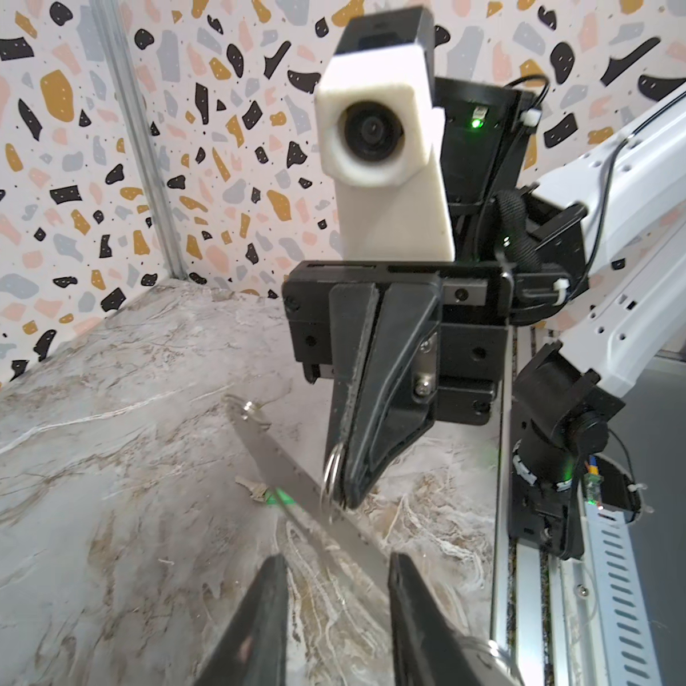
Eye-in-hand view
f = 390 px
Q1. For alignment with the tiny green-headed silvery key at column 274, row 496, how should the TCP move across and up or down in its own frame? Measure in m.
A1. Move 0.076 m to the left and 0.244 m down.

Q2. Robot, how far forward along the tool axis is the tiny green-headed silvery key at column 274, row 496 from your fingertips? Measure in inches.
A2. The tiny green-headed silvery key at column 274, row 496: 10.4 in.

